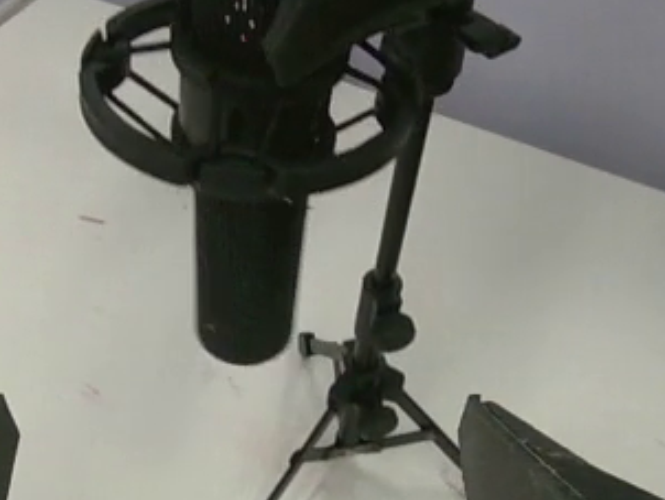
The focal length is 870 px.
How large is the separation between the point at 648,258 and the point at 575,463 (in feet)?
1.994

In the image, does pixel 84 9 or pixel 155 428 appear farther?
pixel 84 9

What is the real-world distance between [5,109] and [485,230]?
0.416m

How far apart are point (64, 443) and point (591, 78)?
20.60 inches

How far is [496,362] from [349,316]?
10.6cm

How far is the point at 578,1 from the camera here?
720mm

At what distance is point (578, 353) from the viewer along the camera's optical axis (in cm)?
60.9

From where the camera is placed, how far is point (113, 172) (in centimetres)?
69.0

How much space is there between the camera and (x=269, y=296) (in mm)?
303

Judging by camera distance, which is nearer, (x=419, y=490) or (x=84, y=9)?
(x=419, y=490)

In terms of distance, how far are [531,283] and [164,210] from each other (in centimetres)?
28.4

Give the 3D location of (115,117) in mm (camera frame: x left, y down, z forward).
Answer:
(60, -36, 239)

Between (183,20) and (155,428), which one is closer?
(183,20)

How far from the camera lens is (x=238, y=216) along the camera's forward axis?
276mm

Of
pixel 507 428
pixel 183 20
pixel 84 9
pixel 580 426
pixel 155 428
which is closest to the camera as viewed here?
pixel 507 428

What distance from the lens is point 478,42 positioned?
0.291 m

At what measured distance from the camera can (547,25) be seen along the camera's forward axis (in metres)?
0.741

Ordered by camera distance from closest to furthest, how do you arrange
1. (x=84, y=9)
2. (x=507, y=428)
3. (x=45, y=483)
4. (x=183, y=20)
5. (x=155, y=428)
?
(x=507, y=428), (x=183, y=20), (x=45, y=483), (x=155, y=428), (x=84, y=9)

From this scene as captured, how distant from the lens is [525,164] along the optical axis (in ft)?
2.453

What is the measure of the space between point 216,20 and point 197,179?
0.153ft

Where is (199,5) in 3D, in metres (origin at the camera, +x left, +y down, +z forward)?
(0.035, -0.064, 0.231)

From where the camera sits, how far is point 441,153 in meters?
0.746

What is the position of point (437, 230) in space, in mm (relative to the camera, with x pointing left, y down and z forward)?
(-80, -14, 680)
